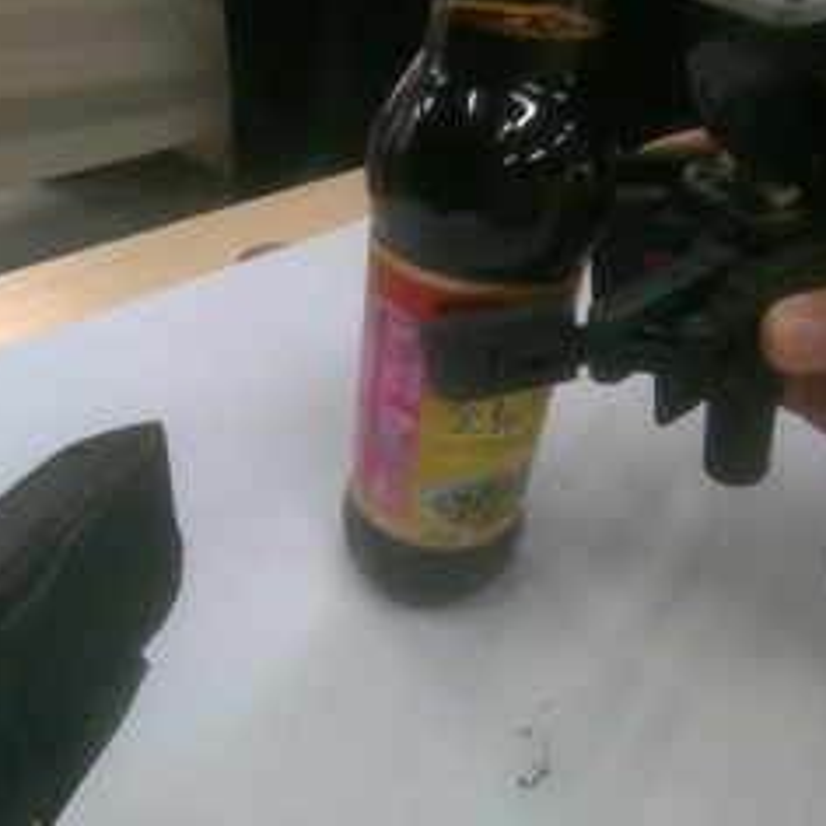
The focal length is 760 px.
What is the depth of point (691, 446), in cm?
36.6
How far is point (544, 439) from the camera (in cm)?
35.6
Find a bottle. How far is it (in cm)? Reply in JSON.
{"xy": [488, 148], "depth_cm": 17.4}
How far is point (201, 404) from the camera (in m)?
0.345
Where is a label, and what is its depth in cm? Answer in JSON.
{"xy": [446, 449], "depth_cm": 22.1}
